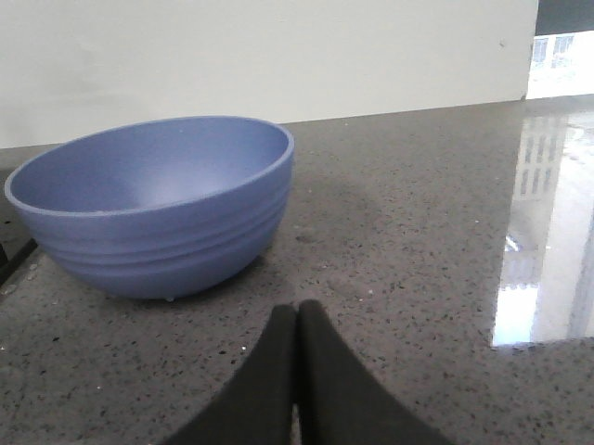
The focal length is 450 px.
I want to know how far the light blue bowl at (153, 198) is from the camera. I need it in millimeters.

315 mm

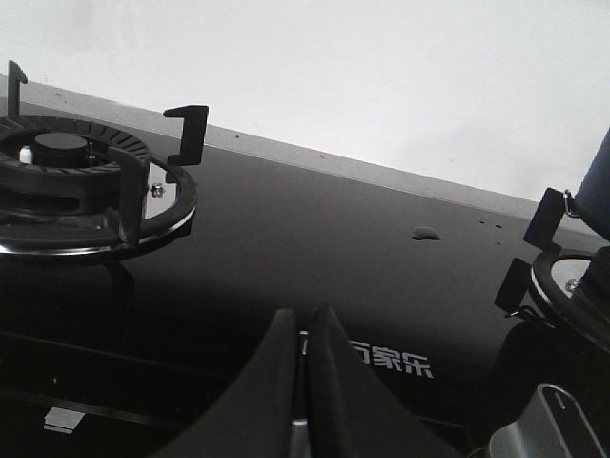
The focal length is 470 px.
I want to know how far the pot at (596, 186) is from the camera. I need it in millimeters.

318 mm

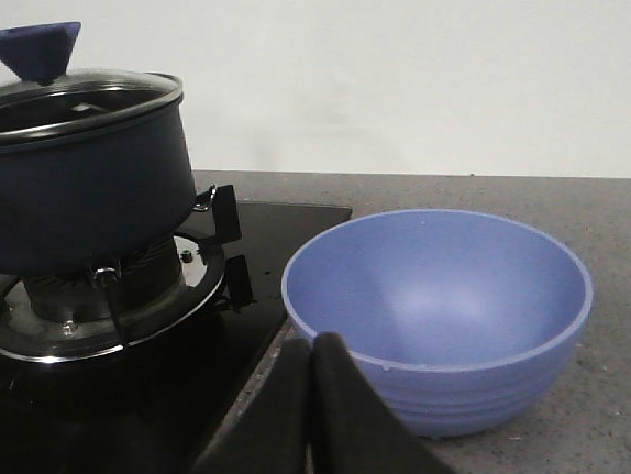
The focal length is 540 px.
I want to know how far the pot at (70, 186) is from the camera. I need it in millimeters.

307 mm

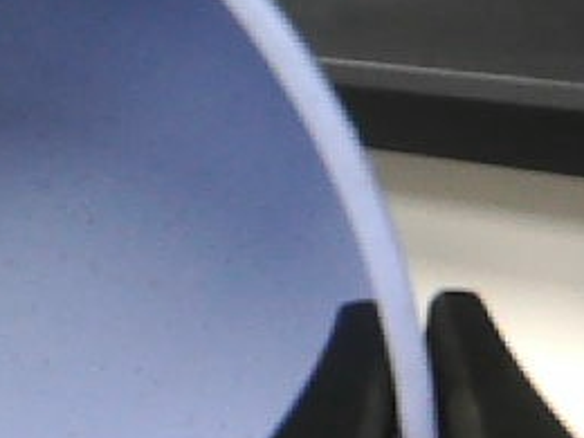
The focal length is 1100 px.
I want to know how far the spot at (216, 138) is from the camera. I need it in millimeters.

138 mm

